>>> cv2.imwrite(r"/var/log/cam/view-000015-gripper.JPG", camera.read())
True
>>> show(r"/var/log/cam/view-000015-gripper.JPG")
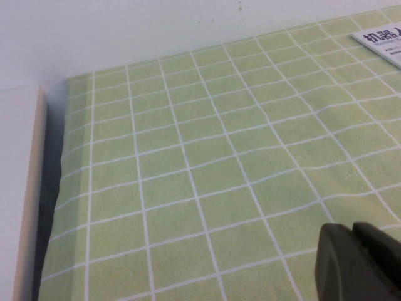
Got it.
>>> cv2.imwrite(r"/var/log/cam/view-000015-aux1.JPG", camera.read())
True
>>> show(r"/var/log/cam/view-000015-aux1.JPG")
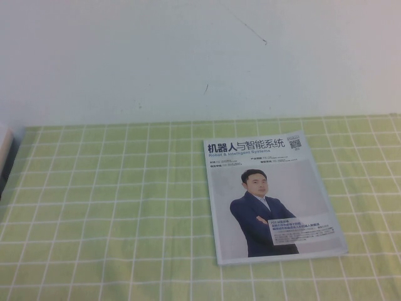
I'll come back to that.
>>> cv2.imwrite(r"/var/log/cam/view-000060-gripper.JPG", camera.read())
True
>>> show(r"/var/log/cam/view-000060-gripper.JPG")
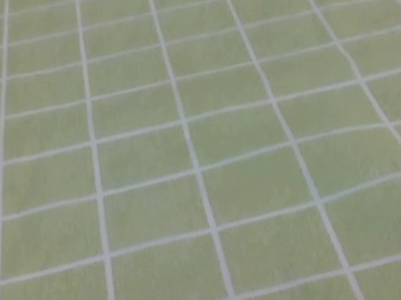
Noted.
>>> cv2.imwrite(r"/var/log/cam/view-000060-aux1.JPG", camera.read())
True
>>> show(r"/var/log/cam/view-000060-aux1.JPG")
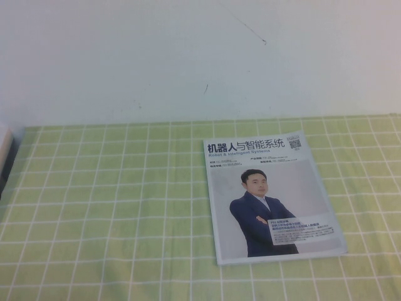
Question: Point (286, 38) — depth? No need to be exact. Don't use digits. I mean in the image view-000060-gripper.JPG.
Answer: Four hundred seventy-two millimetres

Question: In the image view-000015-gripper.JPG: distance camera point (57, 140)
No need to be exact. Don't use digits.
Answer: Six hundred five millimetres

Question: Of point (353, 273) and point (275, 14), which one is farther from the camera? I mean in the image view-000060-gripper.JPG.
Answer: Point (275, 14)

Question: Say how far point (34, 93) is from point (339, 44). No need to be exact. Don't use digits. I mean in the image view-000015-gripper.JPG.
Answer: Four hundred fifty millimetres

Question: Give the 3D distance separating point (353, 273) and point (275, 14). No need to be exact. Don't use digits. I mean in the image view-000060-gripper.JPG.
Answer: Two hundred twenty millimetres

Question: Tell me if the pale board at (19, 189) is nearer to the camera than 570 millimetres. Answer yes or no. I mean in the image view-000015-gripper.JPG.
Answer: Yes

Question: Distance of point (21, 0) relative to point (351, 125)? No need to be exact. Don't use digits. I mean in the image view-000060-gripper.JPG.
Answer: Two hundred eighty-two millimetres

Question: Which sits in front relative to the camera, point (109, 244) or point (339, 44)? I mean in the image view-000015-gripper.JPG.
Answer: Point (109, 244)

